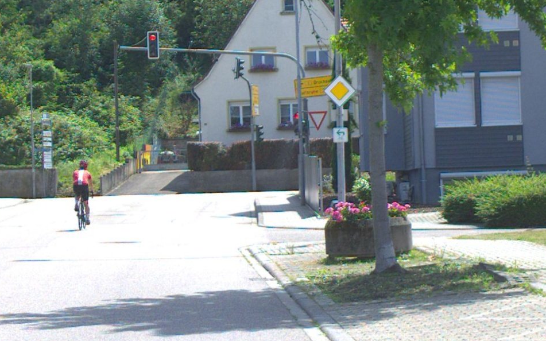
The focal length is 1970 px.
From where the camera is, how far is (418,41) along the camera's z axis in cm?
2195

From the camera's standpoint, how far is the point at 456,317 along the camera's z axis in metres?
17.7

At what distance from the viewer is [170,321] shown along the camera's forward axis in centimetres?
1872

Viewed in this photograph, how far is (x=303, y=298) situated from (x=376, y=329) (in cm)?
404

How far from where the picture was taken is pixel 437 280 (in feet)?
70.5

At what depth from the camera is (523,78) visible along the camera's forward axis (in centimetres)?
5553

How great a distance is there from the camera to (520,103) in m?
55.6

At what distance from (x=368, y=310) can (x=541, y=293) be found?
1724 mm

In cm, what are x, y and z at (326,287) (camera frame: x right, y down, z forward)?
(61, 133, 2254)

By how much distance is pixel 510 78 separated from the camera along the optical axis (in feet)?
182

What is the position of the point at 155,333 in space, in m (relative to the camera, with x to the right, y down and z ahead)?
(-1.05, 1.44, 17.44)

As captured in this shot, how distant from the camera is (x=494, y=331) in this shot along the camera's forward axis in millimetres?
16345

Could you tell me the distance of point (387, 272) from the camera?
75.9 ft

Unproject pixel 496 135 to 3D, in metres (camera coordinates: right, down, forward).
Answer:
(6.25, -0.97, 55.53)
